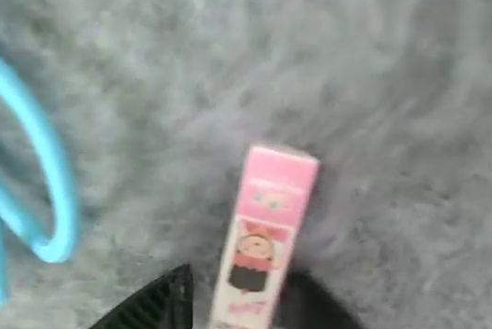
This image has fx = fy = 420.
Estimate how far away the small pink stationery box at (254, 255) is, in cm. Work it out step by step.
Actual size ≈ 1.7 cm
Endpoints: (225, 247), (288, 264)
Size in pixels = sqrt((288 - 225)^2 + (264 - 247)^2) = 65 px
Depth = focal length * actual size / size in pixels = 420 * 1.7 / 65 = 11.0 cm
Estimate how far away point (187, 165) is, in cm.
11.6
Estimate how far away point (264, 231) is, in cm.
10.6
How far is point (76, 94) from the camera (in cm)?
10.9
